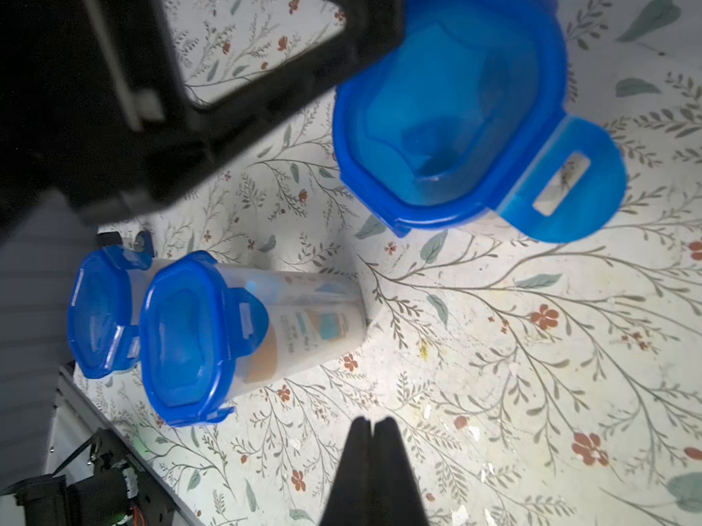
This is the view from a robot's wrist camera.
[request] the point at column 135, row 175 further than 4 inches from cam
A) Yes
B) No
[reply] B)
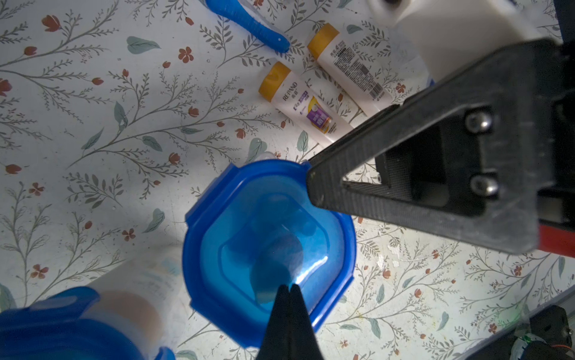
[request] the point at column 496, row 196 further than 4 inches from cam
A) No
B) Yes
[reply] A)
